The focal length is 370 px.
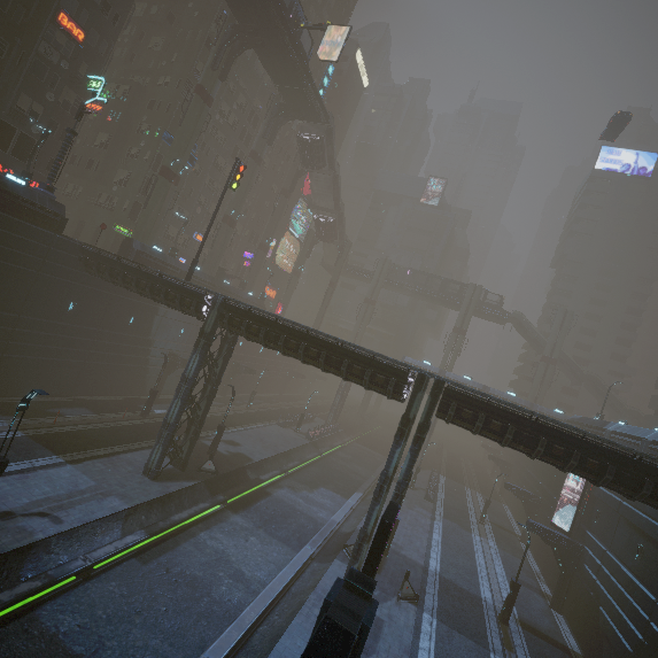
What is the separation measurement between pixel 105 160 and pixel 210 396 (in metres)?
32.2

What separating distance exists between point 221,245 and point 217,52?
20.0m

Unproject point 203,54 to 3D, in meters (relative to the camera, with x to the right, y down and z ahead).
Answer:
(-14.23, -31.25, 41.66)

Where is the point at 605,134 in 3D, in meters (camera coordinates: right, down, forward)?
(31.86, -22.33, 41.41)

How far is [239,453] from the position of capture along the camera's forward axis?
3239 cm

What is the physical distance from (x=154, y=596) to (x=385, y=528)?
411 inches

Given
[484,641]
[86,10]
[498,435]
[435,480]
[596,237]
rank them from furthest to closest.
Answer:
[596,237]
[435,480]
[86,10]
[484,641]
[498,435]

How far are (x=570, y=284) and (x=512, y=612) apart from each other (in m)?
64.7

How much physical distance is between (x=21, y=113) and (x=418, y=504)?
48671 mm

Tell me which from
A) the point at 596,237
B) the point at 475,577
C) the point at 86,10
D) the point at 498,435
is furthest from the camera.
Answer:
the point at 596,237

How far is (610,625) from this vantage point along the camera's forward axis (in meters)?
19.9

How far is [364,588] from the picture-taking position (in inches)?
528

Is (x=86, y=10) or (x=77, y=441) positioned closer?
(x=77, y=441)

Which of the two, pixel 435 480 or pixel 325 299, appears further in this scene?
pixel 325 299

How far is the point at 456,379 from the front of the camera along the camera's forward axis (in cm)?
5024

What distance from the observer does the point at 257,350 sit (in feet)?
182

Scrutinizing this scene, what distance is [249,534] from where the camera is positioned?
2304 centimetres

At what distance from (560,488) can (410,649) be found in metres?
24.6

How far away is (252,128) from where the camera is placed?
54294 mm

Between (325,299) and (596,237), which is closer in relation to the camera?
(325,299)

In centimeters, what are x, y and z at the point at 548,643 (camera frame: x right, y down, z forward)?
(1280, 1834, 2146)

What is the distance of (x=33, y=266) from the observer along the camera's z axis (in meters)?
25.0

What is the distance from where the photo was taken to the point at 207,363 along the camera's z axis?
24.0 meters
